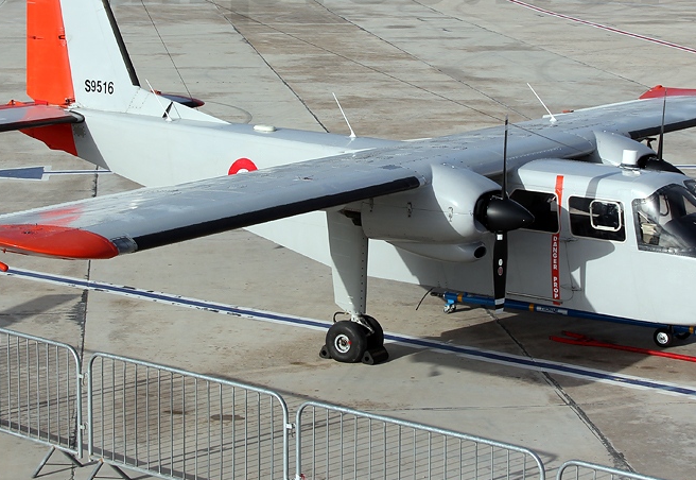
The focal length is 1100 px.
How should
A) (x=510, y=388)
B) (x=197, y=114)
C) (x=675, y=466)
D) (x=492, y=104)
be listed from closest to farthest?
(x=675, y=466) < (x=510, y=388) < (x=197, y=114) < (x=492, y=104)

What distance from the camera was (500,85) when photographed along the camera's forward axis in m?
34.9

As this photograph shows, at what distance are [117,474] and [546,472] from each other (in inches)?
174

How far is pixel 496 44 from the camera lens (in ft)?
144

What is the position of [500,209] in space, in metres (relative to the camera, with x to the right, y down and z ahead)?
(1.80, -0.36, 13.02)

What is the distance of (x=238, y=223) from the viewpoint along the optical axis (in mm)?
11887

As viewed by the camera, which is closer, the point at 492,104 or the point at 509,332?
the point at 509,332

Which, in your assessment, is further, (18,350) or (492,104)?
(492,104)

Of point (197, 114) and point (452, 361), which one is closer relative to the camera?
point (452, 361)

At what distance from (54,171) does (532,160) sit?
1259 cm

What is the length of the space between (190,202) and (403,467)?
3.74 meters

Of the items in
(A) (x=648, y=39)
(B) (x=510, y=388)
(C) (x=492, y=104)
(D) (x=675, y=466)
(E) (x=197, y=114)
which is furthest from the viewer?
(A) (x=648, y=39)

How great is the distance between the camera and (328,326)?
1595cm

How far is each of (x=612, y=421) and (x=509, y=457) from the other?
1.68 metres

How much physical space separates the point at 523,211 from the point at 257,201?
10.3 feet

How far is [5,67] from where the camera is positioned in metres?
37.1

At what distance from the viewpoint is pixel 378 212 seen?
45.8 feet

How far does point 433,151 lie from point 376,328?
2521mm

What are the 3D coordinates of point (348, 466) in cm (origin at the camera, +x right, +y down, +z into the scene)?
(1, 233, 1147)

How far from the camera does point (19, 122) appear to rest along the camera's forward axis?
17.7 metres

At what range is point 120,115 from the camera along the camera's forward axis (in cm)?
1803

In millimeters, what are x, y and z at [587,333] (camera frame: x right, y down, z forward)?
(3381, 1326, 15581)

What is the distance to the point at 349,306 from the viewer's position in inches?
578
